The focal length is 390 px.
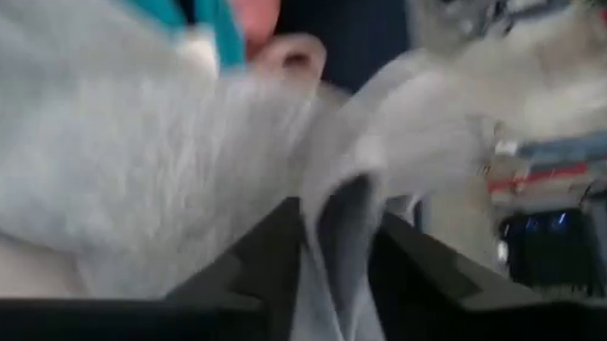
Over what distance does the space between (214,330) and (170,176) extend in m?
0.117

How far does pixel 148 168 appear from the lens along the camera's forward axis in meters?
0.144

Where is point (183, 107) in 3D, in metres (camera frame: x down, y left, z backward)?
(-0.024, 0.046, -0.146)

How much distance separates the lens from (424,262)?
0.234ft

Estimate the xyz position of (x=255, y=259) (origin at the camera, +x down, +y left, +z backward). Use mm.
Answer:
(16, 9, -70)

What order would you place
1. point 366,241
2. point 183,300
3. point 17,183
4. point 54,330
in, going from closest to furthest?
point 54,330
point 183,300
point 366,241
point 17,183

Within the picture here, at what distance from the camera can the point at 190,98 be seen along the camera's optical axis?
14.6cm

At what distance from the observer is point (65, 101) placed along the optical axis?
0.483 ft

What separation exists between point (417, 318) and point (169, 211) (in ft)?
0.328

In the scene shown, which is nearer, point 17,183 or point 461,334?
point 461,334

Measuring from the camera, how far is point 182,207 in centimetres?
14.1

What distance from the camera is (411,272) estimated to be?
0.073 meters

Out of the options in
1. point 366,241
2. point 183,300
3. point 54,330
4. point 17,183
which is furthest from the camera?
point 17,183

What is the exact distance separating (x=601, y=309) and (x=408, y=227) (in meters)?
0.053

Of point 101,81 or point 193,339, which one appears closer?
point 193,339

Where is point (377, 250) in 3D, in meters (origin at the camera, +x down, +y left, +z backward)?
(0.018, -0.017, -0.091)

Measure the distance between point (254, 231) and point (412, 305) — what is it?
3.4cm

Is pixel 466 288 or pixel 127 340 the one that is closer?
pixel 127 340

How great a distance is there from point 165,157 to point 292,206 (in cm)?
6.7

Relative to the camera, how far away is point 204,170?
0.141 m

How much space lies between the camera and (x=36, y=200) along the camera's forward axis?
0.478 ft

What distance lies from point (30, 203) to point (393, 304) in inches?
5.53

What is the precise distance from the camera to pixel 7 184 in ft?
0.479
